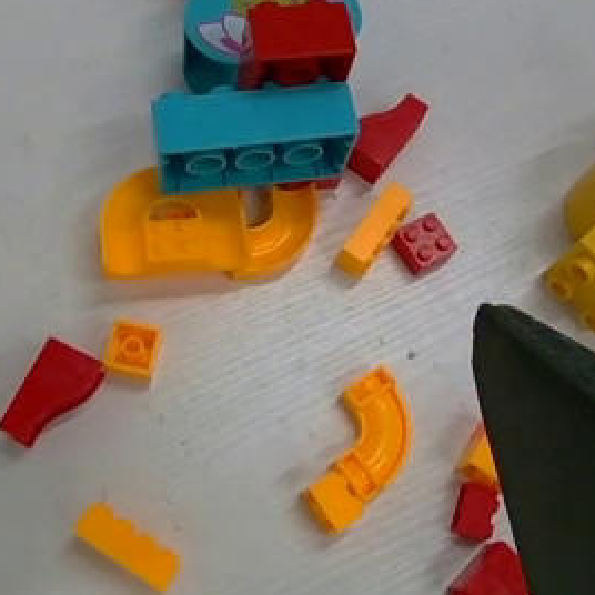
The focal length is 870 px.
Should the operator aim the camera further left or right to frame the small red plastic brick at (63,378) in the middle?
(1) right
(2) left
2
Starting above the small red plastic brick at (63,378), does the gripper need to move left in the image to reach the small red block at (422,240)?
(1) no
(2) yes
1
